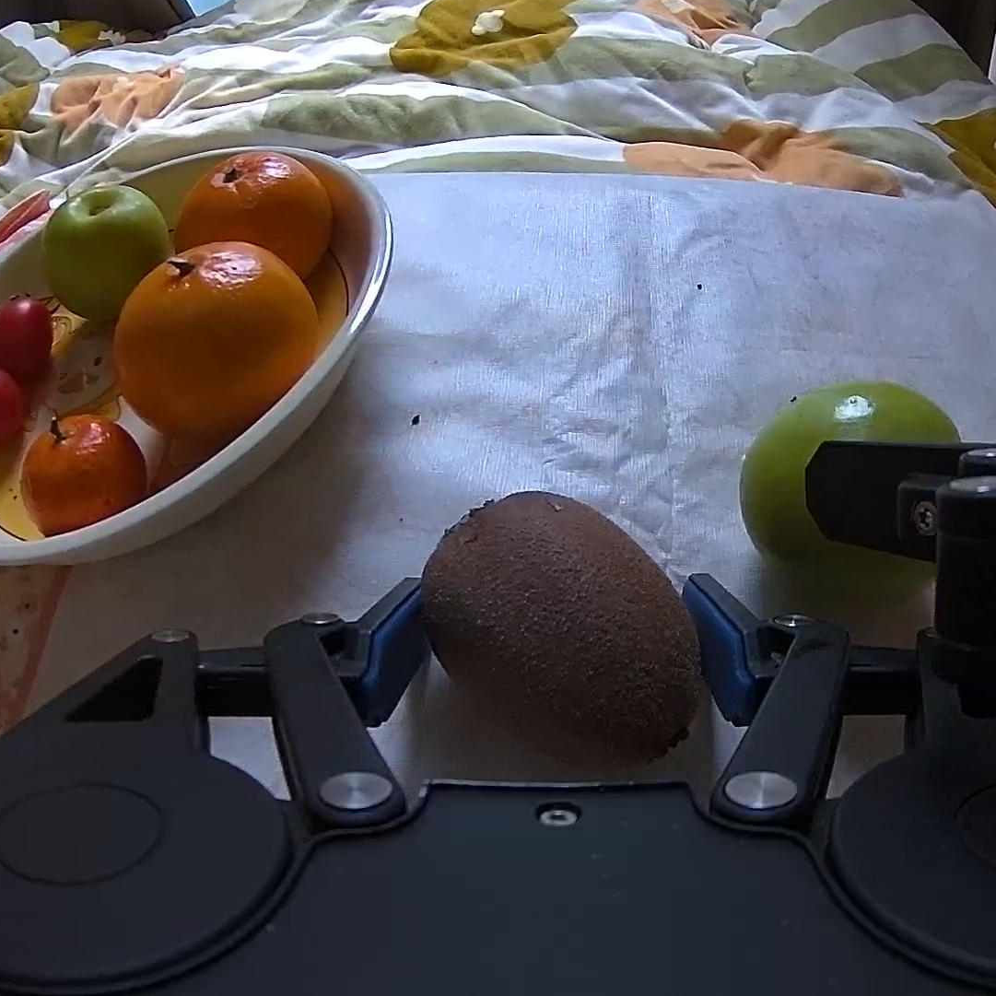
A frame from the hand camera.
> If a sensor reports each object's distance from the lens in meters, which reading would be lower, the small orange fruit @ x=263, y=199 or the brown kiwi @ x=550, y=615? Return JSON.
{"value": "the brown kiwi"}
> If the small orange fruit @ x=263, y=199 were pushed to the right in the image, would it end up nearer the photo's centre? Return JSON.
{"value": "yes"}
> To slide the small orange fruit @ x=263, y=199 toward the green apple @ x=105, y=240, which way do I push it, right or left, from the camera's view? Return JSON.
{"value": "left"}
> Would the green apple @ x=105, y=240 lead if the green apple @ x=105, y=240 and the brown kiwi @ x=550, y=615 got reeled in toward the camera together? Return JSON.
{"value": "no"}
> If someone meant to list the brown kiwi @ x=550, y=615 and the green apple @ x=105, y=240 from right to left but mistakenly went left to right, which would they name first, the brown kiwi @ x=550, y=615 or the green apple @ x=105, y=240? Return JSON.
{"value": "the green apple"}
